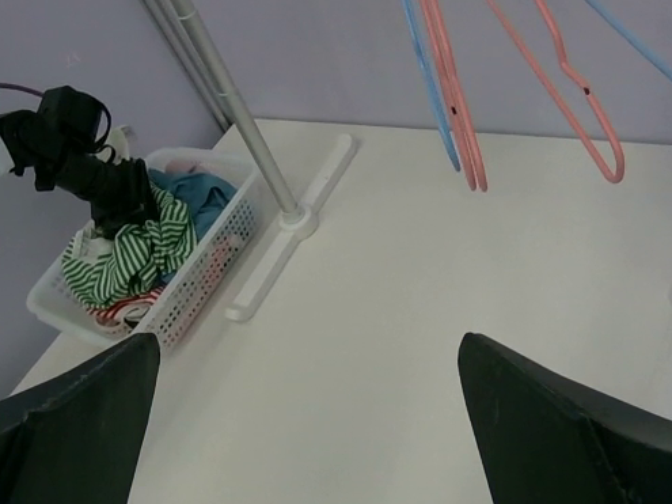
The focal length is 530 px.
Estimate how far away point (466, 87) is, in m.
0.752
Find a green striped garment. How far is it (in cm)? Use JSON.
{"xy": [152, 249], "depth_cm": 73.7}
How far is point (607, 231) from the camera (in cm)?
61.7
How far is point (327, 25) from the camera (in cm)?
78.6
